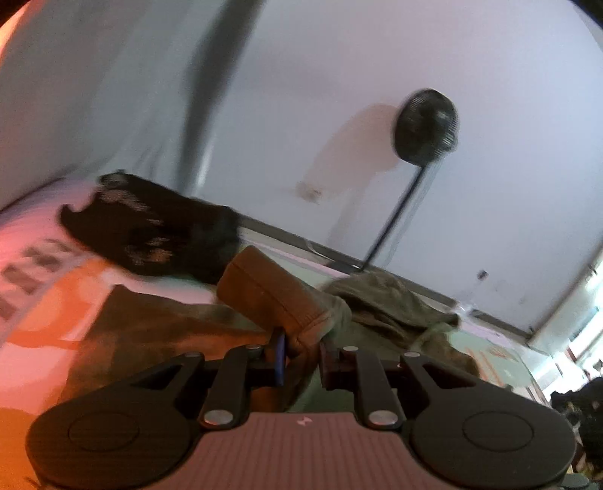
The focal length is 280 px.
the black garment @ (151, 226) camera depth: 368 mm
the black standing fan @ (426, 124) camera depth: 949 mm
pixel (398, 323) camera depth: 493 mm
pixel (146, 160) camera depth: 887 mm
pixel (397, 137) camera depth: 1108 mm
